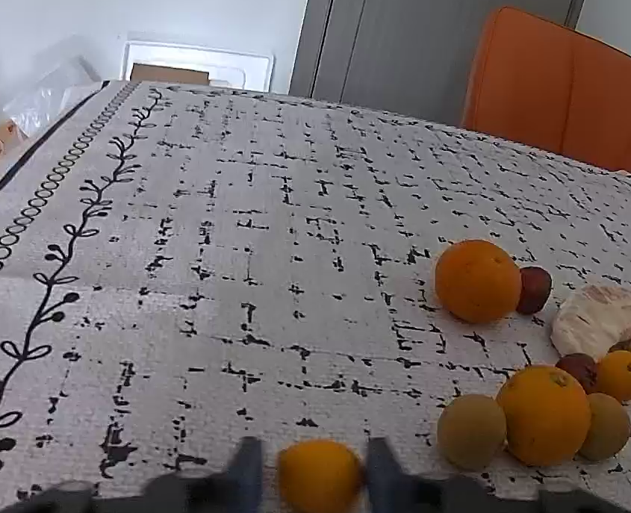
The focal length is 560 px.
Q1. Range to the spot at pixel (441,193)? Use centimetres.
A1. 39 cm

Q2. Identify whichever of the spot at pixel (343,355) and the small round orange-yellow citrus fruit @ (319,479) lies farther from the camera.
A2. The spot at pixel (343,355)

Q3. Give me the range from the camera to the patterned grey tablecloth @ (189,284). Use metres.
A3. 0.24 m

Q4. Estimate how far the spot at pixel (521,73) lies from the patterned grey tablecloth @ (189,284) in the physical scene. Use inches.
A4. 28 in

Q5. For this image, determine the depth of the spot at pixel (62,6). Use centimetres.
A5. 149 cm

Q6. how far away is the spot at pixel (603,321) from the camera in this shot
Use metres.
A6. 0.27 m

